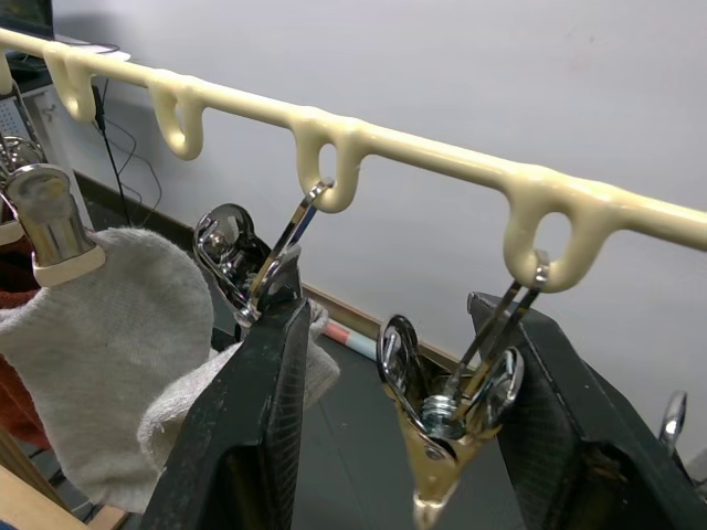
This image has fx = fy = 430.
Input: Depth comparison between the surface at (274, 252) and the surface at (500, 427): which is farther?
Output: the surface at (274, 252)
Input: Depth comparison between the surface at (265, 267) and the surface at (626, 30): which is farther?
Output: the surface at (626, 30)
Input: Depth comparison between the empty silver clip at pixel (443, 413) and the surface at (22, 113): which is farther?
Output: the surface at (22, 113)
